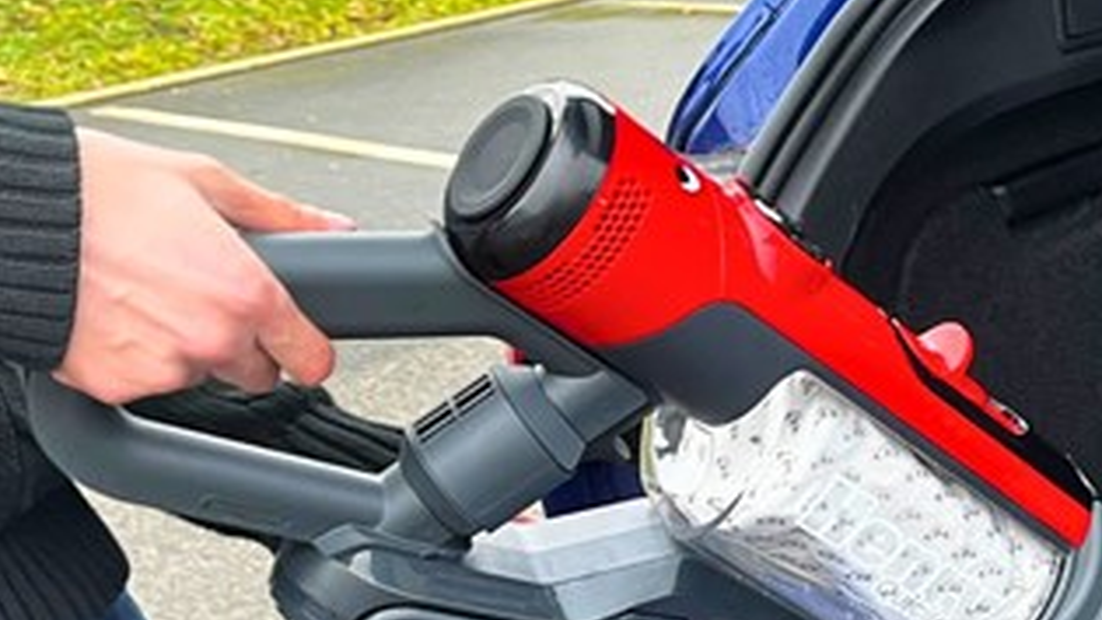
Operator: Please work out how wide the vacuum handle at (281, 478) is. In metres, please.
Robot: approx. 0.1m
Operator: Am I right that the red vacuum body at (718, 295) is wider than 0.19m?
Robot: no
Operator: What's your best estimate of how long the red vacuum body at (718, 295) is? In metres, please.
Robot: approx. 0.3m
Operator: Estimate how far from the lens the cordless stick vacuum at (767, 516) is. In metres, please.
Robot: approx. 1.3m
